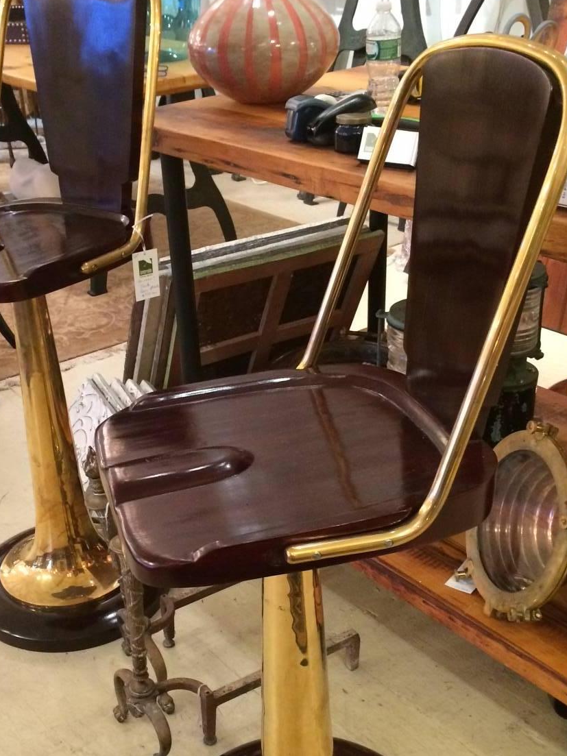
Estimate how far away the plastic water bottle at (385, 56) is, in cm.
169.2
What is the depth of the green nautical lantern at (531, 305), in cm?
160.5
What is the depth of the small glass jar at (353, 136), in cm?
144.4
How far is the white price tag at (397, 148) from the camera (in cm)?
134.5
